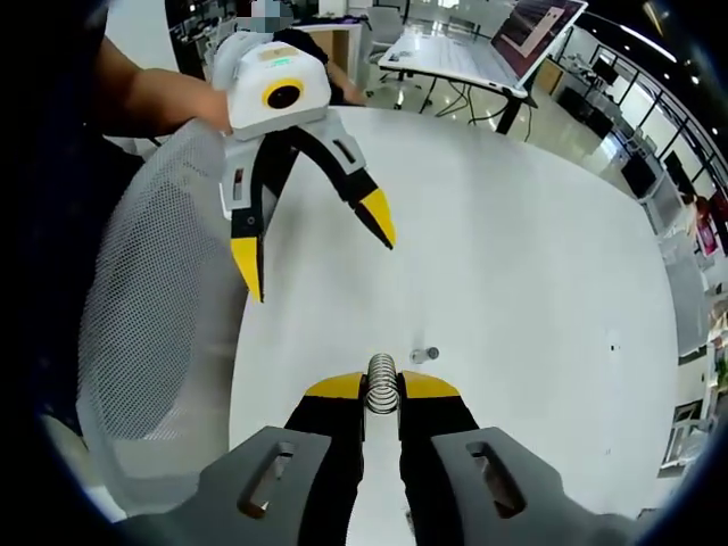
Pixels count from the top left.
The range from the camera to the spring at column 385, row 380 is 10.7 centimetres.
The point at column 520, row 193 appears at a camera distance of 37.0 centimetres.
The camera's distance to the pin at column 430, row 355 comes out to 19.3 centimetres.
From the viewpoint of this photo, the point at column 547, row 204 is 36.9 centimetres away.
